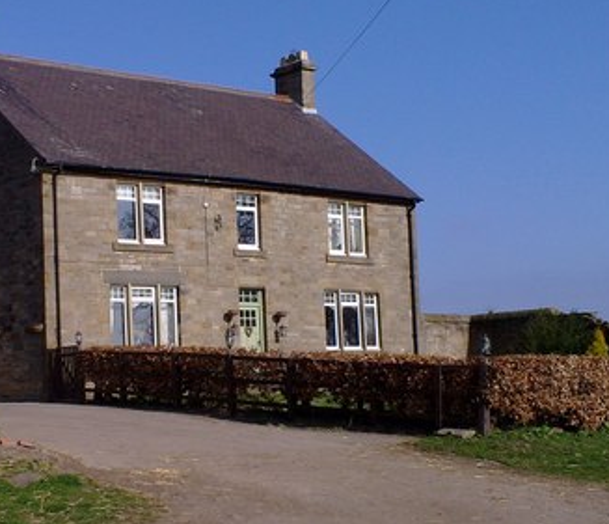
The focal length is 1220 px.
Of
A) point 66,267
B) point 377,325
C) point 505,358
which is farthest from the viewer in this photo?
point 377,325

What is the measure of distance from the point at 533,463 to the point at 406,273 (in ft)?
69.0

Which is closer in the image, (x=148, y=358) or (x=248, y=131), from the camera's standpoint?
(x=148, y=358)

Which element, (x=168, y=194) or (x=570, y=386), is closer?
(x=570, y=386)

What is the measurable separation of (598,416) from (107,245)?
1548 centimetres

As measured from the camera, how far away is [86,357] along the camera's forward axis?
27.3m

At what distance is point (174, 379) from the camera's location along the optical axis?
24.4 meters

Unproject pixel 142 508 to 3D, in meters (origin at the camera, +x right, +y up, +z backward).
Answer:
(-1.70, -2.59, -13.02)

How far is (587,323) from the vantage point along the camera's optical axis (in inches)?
1430

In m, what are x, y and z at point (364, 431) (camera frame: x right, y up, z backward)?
(0.99, -2.81, -20.20)

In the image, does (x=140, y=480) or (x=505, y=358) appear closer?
(x=140, y=480)

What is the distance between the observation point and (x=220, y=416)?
22786 mm

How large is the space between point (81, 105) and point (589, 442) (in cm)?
2023

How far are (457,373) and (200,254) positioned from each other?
14706 mm

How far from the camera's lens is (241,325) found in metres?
33.7

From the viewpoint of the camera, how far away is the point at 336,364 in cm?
2092

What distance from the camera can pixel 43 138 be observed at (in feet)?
103

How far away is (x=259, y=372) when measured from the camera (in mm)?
22623

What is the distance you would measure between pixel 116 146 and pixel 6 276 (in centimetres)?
438

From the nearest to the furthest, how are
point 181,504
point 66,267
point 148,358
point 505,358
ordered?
1. point 181,504
2. point 505,358
3. point 148,358
4. point 66,267

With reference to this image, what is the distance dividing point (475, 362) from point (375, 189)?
59.9 feet

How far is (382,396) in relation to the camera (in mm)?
20237

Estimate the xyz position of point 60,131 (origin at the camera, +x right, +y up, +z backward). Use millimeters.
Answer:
(-6274, 3364, -32117)
